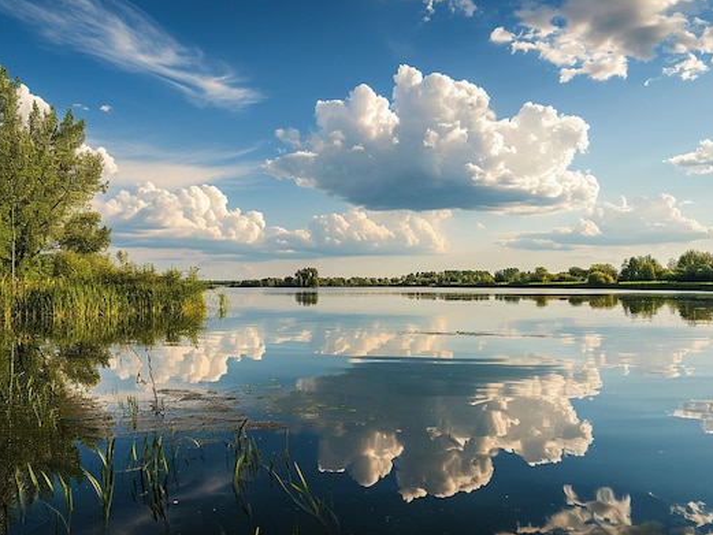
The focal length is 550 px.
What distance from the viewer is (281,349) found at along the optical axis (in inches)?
809

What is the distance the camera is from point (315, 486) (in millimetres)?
6840

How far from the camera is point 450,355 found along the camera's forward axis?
60.9 ft

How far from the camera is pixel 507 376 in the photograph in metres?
14.3

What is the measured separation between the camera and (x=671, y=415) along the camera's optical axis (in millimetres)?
10181

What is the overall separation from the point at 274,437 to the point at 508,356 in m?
11.0

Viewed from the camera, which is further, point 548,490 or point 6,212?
point 6,212

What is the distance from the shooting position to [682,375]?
14.4 meters

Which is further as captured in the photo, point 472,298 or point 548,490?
point 472,298

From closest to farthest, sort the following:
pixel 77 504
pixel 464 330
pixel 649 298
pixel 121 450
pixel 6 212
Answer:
pixel 77 504
pixel 121 450
pixel 464 330
pixel 6 212
pixel 649 298

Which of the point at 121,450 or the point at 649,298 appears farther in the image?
the point at 649,298

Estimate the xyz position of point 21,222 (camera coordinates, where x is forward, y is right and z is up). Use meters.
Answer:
(40.41, -23.73, 3.18)

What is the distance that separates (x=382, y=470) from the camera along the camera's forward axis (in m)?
7.38

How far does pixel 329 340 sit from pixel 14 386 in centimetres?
1221

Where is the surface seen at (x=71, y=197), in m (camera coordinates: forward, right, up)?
(45.24, -22.62, 5.54)

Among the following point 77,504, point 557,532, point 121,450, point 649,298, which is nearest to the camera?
point 557,532

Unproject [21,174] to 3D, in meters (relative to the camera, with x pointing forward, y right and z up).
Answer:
(39.55, -23.20, 6.43)

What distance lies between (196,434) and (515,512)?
543 cm

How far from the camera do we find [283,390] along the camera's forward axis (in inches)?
510

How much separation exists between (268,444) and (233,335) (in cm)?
1768

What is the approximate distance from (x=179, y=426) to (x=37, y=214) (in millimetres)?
38272

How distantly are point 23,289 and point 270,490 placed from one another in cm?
2872

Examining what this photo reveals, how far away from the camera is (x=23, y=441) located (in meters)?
8.76
